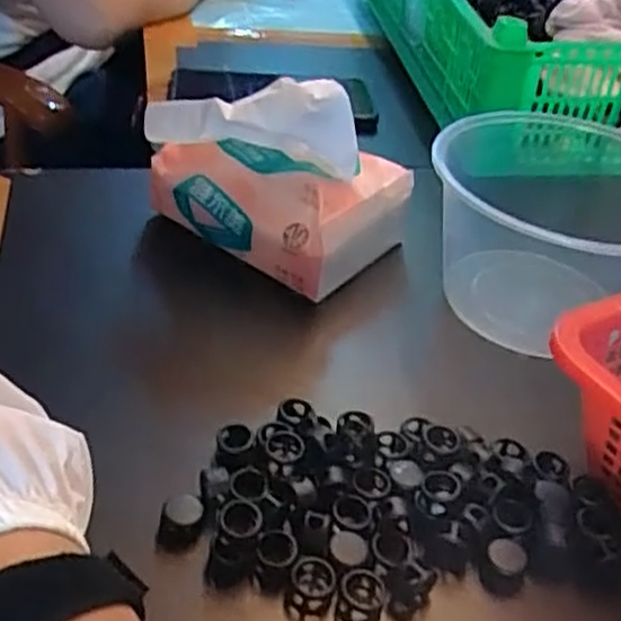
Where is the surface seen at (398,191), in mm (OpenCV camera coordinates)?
(52, -71, 462)

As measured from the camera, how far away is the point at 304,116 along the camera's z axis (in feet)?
1.323

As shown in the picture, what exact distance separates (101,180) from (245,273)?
0.129 metres

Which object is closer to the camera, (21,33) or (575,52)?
(575,52)

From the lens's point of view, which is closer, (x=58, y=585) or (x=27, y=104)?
(x=58, y=585)

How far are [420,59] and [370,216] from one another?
0.306 m

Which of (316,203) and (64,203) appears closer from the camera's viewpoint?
(316,203)

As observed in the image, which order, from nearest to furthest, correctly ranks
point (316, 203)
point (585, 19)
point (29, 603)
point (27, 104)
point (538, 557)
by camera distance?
point (29, 603) → point (538, 557) → point (316, 203) → point (585, 19) → point (27, 104)

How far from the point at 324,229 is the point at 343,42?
0.414 metres

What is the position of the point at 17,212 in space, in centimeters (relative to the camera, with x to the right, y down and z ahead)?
(-19.5, -6.5, 51.1)

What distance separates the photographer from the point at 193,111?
410mm

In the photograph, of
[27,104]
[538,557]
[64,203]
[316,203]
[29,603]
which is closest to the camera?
[29,603]

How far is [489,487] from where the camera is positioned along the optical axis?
33.1 cm

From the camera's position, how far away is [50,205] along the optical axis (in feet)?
1.685

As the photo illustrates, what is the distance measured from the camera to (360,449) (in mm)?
335

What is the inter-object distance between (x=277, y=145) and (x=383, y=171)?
0.239 ft

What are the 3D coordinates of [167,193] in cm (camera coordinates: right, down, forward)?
(-8.6, -7.1, 46.7)

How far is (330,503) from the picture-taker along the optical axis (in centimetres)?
32.1

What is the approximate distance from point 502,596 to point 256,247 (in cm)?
22.4

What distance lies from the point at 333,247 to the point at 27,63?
59.7 centimetres

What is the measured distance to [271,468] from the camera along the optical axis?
0.326m

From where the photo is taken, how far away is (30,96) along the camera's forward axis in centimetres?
79.7

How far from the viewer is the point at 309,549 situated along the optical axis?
30.4 cm
